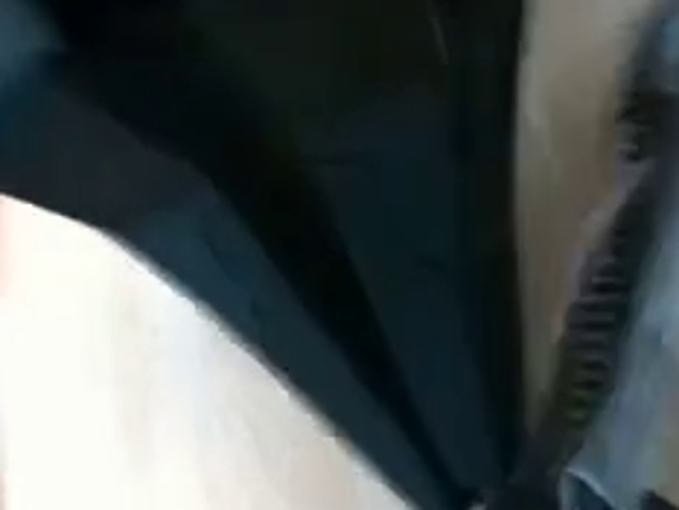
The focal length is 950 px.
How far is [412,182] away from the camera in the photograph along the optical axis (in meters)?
0.12

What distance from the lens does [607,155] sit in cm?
13.4

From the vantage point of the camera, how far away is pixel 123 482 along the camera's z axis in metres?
0.18

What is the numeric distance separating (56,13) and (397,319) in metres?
0.05

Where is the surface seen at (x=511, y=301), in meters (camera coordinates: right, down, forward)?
(0.023, 0.006, 0.124)

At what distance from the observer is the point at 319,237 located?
12.0 centimetres

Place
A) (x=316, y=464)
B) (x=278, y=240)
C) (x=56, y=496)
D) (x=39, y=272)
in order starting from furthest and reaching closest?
1. (x=39, y=272)
2. (x=56, y=496)
3. (x=316, y=464)
4. (x=278, y=240)

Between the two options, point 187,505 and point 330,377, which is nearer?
point 330,377

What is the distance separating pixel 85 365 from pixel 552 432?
0.11m

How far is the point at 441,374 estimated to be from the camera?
0.391ft

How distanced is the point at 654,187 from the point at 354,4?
4.3 cm

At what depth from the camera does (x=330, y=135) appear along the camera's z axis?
11.8cm

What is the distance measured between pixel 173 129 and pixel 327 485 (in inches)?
2.35

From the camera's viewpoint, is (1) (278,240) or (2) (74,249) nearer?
(1) (278,240)

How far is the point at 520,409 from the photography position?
4.81 inches

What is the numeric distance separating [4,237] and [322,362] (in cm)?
13.8

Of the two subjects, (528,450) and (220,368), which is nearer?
(528,450)

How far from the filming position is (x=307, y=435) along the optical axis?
0.495 ft

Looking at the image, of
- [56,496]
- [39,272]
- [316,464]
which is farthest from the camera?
[39,272]

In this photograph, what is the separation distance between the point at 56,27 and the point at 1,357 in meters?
0.12

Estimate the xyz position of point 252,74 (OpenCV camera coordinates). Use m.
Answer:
(-0.010, -0.021, 0.118)

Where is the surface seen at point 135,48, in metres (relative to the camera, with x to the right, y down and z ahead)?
(-0.023, -0.023, 0.117)

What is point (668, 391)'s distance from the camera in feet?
0.36
